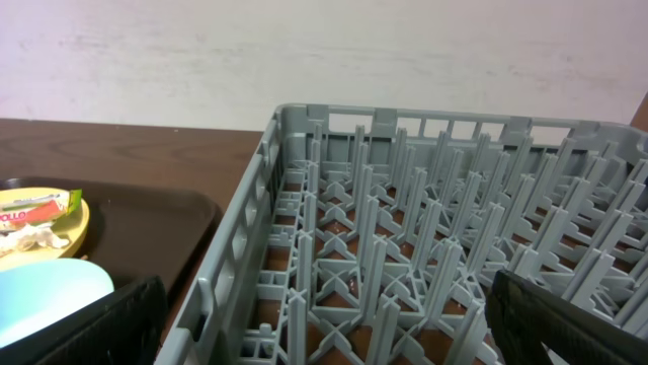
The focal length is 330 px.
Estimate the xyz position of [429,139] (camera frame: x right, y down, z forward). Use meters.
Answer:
(0.159, -0.061, 0.479)

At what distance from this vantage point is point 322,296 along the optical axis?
11.30 inches

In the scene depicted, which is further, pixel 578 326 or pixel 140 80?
pixel 140 80

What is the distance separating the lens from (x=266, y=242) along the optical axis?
334mm

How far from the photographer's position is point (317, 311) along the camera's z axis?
27.1cm

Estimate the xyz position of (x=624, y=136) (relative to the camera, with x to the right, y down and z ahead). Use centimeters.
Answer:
(41.4, -6.1, 44.4)

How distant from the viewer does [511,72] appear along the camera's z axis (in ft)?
1.826

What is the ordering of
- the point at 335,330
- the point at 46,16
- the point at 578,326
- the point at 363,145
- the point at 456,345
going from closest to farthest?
the point at 578,326
the point at 456,345
the point at 335,330
the point at 363,145
the point at 46,16

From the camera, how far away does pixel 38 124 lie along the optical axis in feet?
1.943

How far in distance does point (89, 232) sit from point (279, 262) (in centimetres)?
21.2

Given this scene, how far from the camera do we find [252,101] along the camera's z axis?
1.907 feet

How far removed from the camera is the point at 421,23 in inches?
20.52

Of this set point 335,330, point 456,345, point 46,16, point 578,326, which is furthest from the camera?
point 46,16

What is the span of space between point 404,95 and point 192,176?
376 millimetres

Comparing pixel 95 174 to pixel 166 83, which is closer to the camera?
pixel 95 174

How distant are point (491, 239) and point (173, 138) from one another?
509mm

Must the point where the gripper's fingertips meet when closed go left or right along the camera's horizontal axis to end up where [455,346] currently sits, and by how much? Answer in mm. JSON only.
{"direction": "right", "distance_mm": 86}

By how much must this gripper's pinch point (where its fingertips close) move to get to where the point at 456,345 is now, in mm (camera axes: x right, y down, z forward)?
(87, 70, 114)

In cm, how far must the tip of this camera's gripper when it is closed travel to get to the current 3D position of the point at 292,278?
21.9

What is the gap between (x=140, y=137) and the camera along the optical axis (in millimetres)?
566

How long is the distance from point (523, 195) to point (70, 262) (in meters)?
0.414

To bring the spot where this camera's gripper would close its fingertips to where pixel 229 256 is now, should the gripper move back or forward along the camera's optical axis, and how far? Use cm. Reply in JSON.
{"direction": "forward", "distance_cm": 13.0}

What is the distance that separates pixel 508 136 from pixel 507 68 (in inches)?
6.38

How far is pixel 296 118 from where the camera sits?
449mm

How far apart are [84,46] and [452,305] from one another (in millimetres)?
660

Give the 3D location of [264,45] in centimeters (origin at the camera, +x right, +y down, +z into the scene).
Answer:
(-9.1, -22.1, 53.4)

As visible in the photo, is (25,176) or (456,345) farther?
(25,176)
